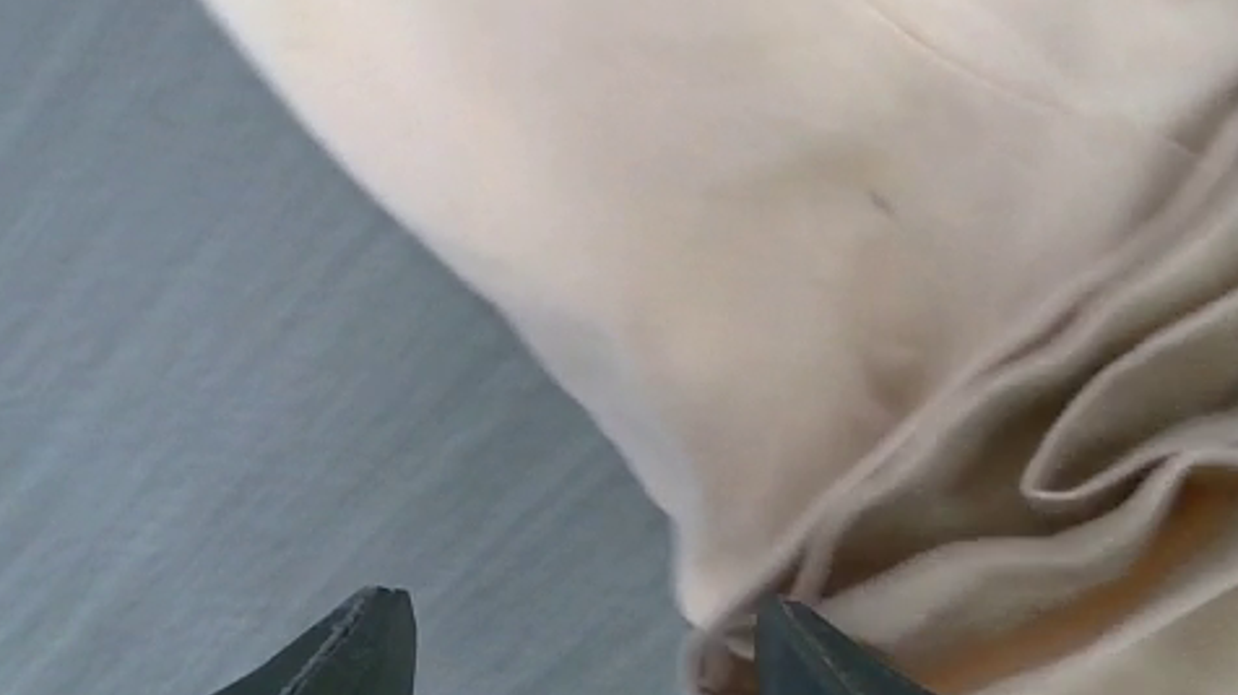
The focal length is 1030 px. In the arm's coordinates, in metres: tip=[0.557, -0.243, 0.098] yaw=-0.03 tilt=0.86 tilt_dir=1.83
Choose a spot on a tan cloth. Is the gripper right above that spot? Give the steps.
Tan cloth: pixel (963, 217)
Spot straight below the gripper: (661, 576)
Offset right in the picture ≈ 0.053 m
Offset up in the picture ≈ 0.065 m
Picture right, in the arm's axes = (cos(yaw), sin(yaw)) = (cos(-0.03), sin(-0.03)) = (1.000, -0.030)
Picture up, in the arm's axes = (-sin(yaw), cos(yaw)) = (0.030, 1.000)
Move = offset right · picture right + offset up · picture up = 0.053 · (1.000, -0.030) + 0.065 · (0.030, 1.000) = (0.055, 0.063) m
Goal = tip + move = (0.557, -0.243) + (0.055, 0.063) = (0.612, -0.180) m
Distance to move = √(0.055² + 0.063²) = 0.084 m
Lined up (within 0.02 m)? 0.084 ≥ 0.02, so no
